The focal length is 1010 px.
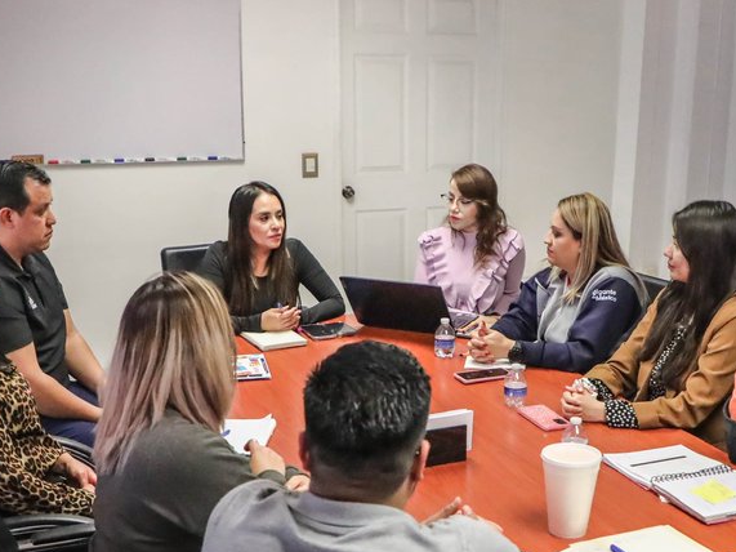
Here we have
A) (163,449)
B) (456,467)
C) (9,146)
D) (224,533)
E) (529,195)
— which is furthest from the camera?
(529,195)

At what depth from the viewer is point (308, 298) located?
5.36 m

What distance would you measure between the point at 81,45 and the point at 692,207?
299 centimetres

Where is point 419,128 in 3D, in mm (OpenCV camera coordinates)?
(277, -765, 5363)

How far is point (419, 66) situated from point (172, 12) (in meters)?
1.26

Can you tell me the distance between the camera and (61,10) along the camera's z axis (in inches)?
184

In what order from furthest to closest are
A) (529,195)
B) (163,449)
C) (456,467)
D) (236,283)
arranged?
(529,195)
(236,283)
(456,467)
(163,449)

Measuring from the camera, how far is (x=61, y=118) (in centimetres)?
472

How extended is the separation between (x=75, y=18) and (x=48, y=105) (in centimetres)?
40

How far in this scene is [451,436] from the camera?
2.26m

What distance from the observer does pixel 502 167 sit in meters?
5.53

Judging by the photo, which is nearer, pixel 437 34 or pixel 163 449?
pixel 163 449

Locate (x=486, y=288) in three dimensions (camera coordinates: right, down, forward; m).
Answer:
(0.49, 0.05, 4.10)

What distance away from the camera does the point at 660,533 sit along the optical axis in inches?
74.5

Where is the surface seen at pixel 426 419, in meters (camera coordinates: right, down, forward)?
(0.08, 0.19, 1.35)

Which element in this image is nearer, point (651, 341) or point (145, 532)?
point (145, 532)

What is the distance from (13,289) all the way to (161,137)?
73.8 inches

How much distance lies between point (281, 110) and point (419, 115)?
29.4 inches

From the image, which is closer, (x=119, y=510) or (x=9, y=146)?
(x=119, y=510)

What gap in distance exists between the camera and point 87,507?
2.52 meters

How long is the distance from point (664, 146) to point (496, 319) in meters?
2.15

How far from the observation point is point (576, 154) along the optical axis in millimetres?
5671

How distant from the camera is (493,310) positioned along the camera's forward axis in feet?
13.6
